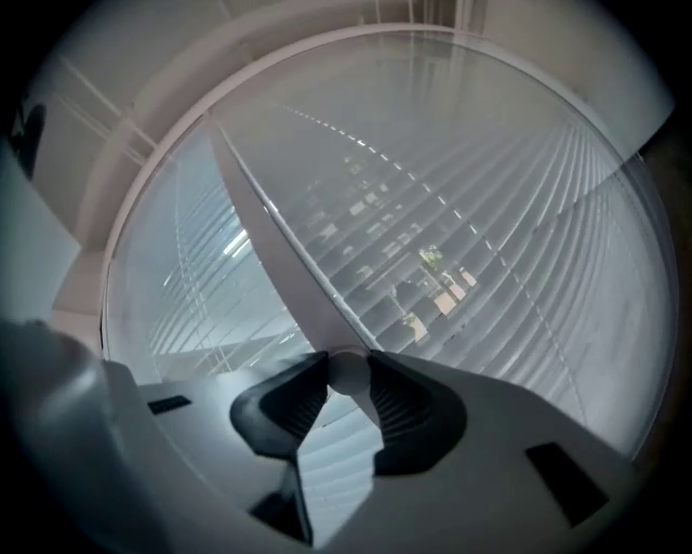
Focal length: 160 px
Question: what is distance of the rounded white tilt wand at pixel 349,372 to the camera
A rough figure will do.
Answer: 10 cm.

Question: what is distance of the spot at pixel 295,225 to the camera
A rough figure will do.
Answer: 17 cm.

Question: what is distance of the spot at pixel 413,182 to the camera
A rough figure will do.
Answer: 16 cm.

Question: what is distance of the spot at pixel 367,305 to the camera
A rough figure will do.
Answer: 14 cm.

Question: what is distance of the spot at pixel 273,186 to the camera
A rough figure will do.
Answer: 19 cm.

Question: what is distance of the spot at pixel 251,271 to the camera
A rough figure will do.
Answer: 18 cm.

